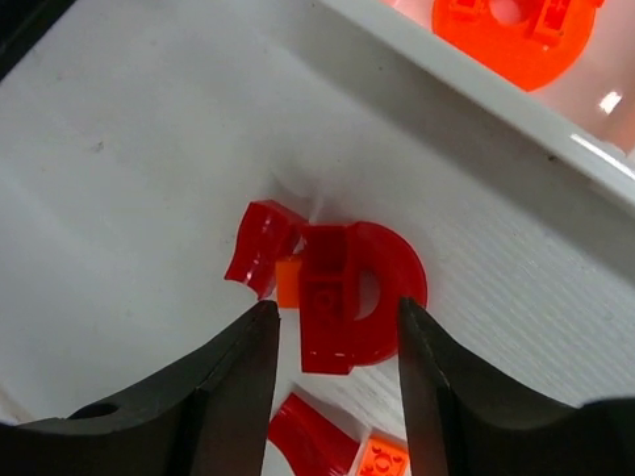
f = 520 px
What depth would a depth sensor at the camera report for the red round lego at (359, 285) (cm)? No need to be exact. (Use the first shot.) 17 cm
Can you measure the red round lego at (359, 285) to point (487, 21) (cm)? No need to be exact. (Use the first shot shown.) 9 cm
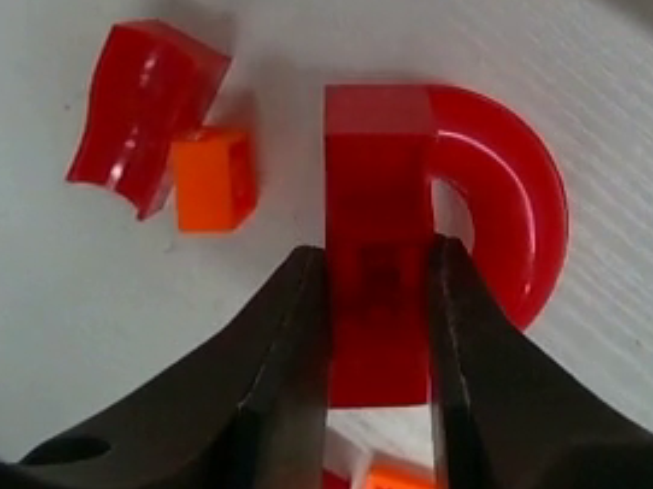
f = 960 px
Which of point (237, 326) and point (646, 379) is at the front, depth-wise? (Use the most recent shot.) Point (237, 326)
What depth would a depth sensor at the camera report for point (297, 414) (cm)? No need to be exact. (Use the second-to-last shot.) 19 cm
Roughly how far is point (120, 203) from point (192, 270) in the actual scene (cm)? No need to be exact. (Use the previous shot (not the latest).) 4 cm
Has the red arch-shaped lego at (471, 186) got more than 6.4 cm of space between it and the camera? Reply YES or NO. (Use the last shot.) YES
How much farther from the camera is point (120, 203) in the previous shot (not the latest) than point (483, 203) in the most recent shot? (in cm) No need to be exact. 5 cm
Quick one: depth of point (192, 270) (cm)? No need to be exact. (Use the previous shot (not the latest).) 20 cm
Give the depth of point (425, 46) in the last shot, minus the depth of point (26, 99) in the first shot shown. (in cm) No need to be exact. -5 cm
